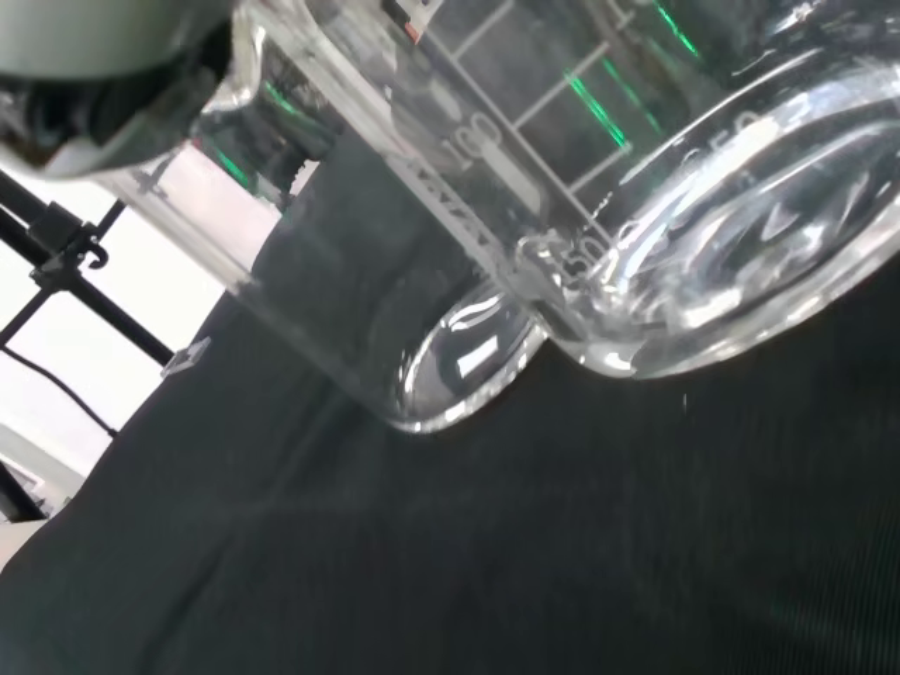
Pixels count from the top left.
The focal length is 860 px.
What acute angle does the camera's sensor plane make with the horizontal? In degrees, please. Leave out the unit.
67
